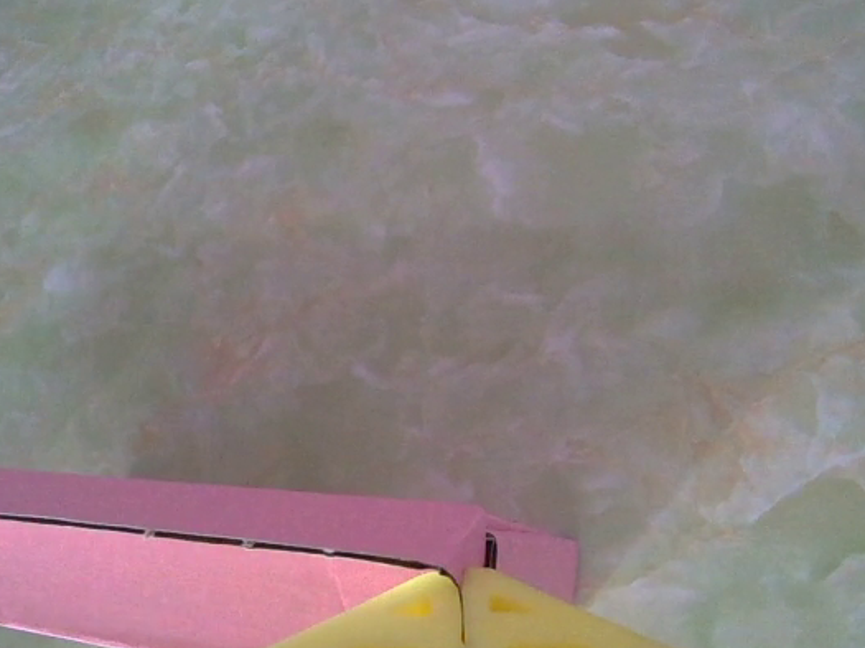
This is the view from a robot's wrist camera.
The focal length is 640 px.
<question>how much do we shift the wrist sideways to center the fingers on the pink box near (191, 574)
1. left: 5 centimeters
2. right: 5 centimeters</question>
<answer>1</answer>
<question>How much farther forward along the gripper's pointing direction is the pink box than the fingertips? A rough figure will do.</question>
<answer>2 centimeters</answer>
